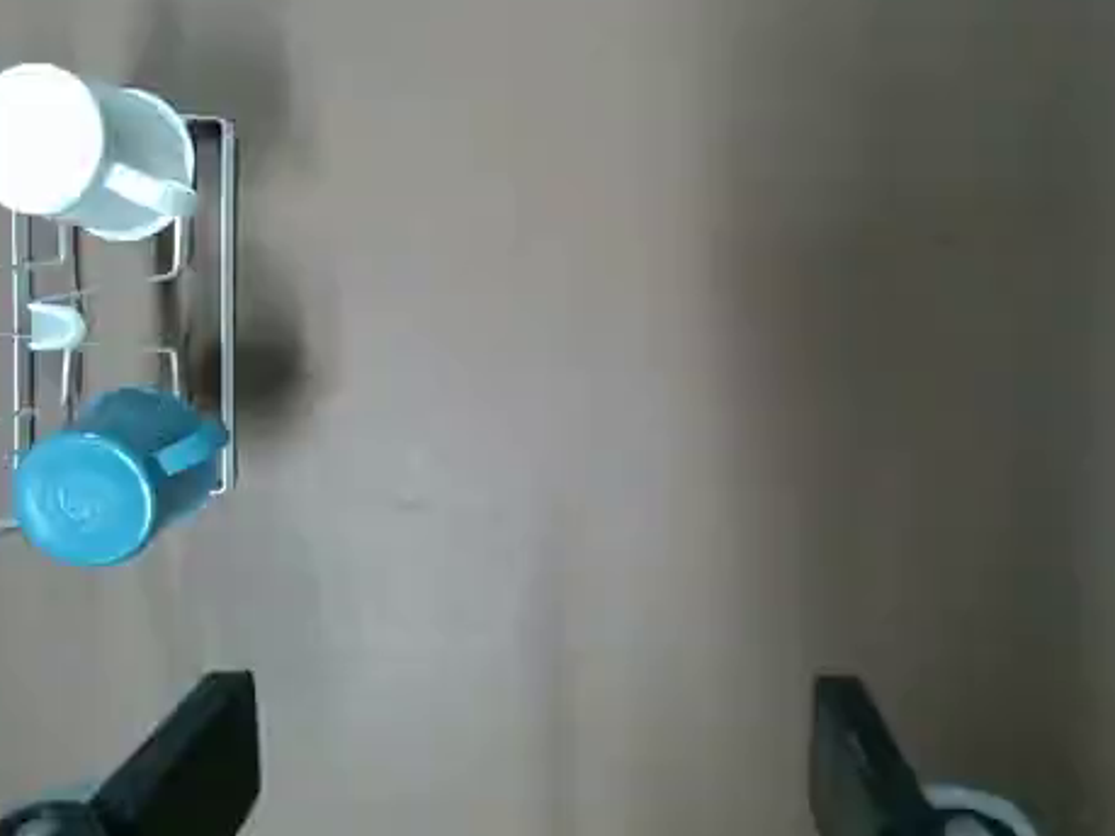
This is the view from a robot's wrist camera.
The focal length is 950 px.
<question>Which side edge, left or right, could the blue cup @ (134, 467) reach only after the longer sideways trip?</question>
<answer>right</answer>
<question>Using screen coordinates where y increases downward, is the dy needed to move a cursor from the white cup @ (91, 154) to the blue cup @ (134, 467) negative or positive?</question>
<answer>positive</answer>
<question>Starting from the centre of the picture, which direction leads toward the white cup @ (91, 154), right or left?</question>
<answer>left</answer>
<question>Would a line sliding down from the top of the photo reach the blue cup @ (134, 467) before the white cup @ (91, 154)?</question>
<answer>no</answer>
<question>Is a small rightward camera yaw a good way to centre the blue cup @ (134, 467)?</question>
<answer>no</answer>
